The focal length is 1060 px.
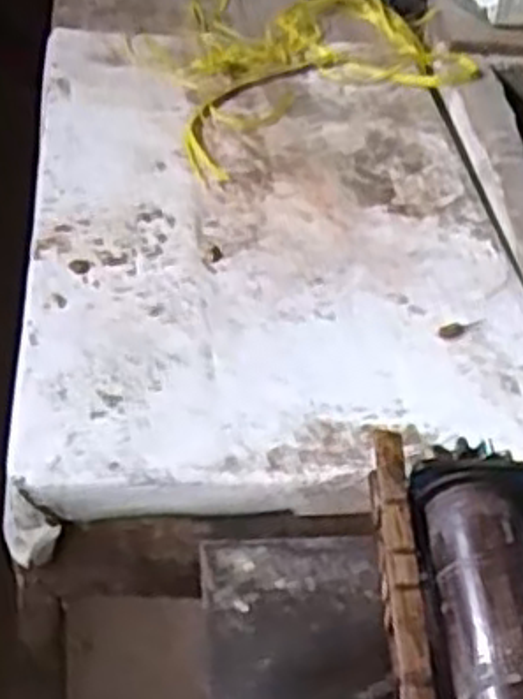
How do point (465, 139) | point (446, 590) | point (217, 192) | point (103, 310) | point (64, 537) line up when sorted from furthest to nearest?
point (465, 139) → point (217, 192) → point (103, 310) → point (64, 537) → point (446, 590)

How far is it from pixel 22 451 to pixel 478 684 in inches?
20.93

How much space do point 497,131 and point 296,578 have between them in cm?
80.8

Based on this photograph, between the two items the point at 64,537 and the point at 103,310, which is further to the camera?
the point at 103,310

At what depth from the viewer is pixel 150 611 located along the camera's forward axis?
1.475 meters

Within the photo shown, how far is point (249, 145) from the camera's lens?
1364mm

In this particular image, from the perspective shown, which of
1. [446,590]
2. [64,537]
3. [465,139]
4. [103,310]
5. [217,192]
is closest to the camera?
[446,590]

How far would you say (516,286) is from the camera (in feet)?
3.891

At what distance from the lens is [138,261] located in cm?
115.5

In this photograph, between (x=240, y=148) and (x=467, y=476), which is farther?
(x=240, y=148)

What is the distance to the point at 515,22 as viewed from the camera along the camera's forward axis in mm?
1632

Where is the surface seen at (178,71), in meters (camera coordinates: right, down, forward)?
(-0.115, -0.391, 1.479)

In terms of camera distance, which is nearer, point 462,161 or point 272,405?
point 272,405

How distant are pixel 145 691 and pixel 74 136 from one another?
755 millimetres

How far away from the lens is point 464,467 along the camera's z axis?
60.4 centimetres

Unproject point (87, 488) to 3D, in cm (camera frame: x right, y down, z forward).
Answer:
(-14.8, 11.8, 92.0)

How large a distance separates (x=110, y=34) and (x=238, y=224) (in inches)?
18.59

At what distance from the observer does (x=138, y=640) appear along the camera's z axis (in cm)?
147.5

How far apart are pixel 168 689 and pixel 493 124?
90.1cm

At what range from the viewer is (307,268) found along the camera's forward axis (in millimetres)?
1163

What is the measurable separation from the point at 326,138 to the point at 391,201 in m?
0.162

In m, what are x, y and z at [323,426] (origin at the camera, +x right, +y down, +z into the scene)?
(0.058, 0.072, 0.986)

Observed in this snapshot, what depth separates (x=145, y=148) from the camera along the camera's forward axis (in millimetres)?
1316
